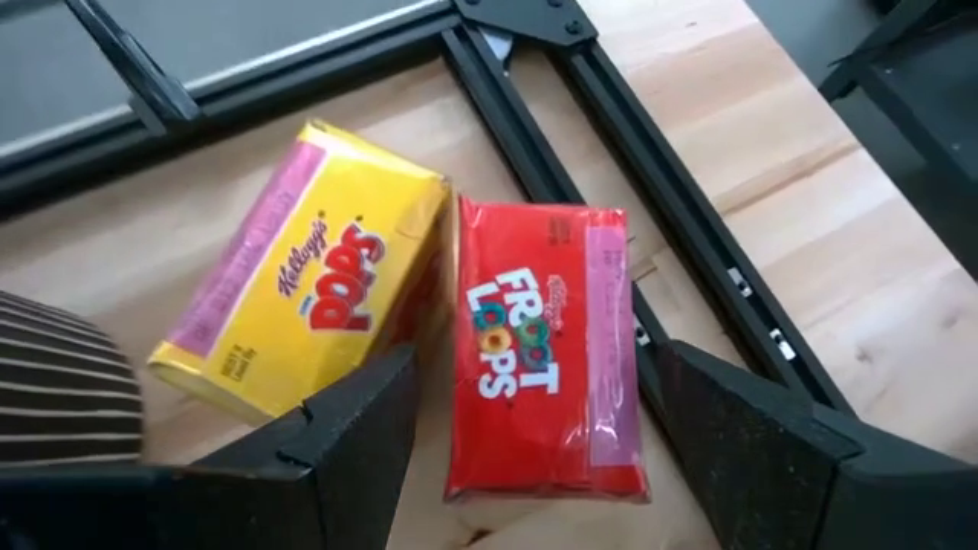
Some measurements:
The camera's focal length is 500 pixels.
In the wrist view, how should the gripper be shifted to sit in line with the yellow box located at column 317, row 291? Reply in plain English. Answer: Needs 0.052 m to the left and 0.013 m up to point at the yellow box.
Still short of the yellow box after the jaws advance 0.02 m straight ahead? Write 1 for yes and 0 for no. Answer: 0
